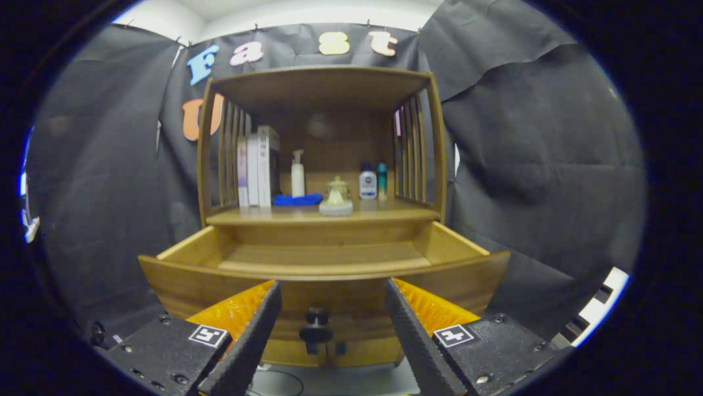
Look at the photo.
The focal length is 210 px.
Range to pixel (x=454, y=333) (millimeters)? 64 mm
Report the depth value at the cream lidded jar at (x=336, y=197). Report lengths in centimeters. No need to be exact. 45 cm
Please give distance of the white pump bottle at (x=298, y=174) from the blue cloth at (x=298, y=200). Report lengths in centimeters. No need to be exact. 13 cm
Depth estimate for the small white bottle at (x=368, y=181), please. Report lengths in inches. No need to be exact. 28 in
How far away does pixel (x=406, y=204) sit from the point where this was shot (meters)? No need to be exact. 0.59 m
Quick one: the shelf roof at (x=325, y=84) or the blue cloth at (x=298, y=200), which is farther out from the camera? the blue cloth
